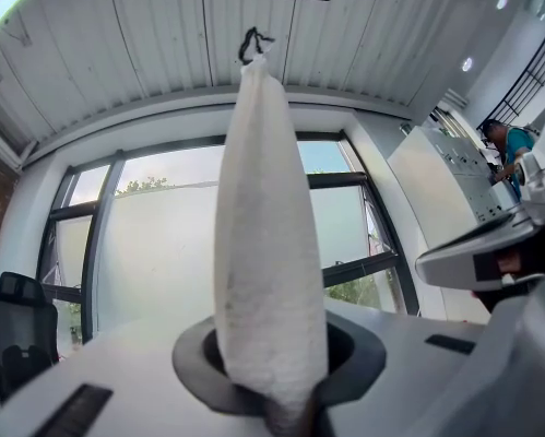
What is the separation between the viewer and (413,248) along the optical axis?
3.471ft

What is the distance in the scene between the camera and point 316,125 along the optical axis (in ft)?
5.091

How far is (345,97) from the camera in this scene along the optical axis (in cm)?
142.0

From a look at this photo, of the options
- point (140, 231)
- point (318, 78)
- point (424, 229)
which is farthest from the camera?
point (318, 78)

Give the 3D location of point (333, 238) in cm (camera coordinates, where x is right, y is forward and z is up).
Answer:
(48.9, 127.4, -16.5)

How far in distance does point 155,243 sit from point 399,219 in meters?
1.995

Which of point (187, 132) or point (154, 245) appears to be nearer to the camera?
point (154, 245)

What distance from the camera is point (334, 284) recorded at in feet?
3.435

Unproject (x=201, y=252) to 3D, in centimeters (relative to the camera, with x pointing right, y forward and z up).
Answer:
(-51.5, 113.5, -25.5)

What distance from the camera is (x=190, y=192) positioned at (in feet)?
4.342

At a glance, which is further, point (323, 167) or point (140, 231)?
point (323, 167)

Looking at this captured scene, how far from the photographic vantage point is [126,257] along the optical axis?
1.045 metres

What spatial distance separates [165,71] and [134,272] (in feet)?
5.985

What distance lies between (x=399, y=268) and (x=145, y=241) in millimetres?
2060

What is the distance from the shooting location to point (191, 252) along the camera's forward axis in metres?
1.127

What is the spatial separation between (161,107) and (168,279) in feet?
5.175

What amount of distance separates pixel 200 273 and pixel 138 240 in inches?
24.17

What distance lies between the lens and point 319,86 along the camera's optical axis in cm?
141.4

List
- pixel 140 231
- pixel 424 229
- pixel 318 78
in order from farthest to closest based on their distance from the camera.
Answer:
pixel 318 78, pixel 140 231, pixel 424 229

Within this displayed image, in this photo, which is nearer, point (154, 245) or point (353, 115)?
point (154, 245)

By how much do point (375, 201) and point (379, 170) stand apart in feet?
1.008

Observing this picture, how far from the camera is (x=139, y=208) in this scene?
1.220 metres

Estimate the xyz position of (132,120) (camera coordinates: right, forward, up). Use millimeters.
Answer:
(-1467, 1237, 1007)
